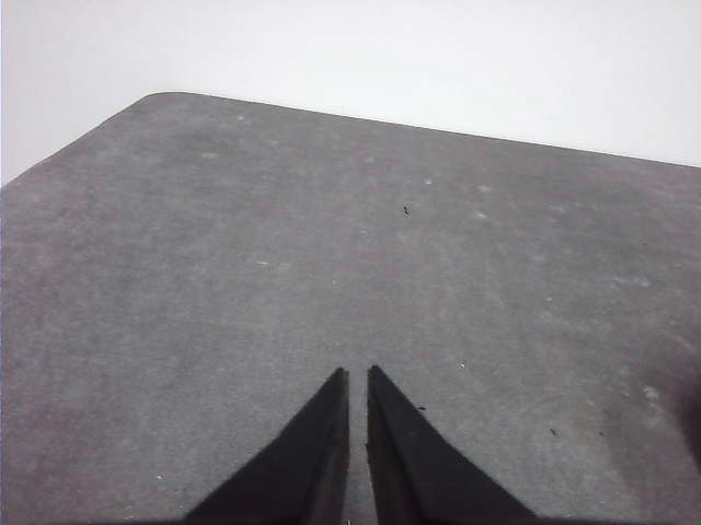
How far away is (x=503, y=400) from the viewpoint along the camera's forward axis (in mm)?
287

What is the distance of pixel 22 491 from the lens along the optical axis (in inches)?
8.21

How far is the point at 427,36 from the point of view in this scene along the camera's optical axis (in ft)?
2.113

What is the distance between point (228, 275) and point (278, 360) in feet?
0.303

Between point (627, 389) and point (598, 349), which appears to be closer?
point (627, 389)

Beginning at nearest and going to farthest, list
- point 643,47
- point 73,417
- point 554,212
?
point 73,417
point 554,212
point 643,47

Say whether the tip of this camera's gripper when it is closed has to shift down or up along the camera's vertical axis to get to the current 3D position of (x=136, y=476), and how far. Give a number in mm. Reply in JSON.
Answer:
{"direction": "down", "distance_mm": 65}

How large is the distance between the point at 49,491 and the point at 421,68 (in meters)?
0.618

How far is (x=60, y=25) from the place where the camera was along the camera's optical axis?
64.9 centimetres

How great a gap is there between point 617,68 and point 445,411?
59.0 centimetres

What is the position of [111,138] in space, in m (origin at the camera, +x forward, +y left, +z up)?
(0.532, 0.263, 0.133)

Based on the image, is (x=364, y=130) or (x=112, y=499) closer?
(x=112, y=499)

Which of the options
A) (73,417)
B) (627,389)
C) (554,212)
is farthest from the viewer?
(554,212)

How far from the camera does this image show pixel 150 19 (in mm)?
643

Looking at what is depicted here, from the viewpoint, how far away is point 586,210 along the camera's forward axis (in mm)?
539

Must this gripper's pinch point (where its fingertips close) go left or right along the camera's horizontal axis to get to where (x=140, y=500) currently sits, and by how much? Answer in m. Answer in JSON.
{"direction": "left", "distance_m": 0.094}

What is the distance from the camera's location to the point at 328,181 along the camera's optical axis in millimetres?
514

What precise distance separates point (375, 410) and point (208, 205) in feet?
1.217

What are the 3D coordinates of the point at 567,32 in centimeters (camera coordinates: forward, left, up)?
(63.6, -26.6, 29.4)

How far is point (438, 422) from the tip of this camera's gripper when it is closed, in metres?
0.160

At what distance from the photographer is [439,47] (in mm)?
651

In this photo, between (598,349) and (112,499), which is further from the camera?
(598,349)

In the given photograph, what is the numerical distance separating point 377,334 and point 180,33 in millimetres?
537

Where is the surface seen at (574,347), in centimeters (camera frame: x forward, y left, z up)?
(33.8, -14.6, -5.7)

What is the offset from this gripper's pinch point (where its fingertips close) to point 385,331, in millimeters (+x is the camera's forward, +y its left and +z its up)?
(201, -16, -15)

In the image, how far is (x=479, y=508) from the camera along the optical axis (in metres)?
0.068

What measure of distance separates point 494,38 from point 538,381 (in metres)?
0.499
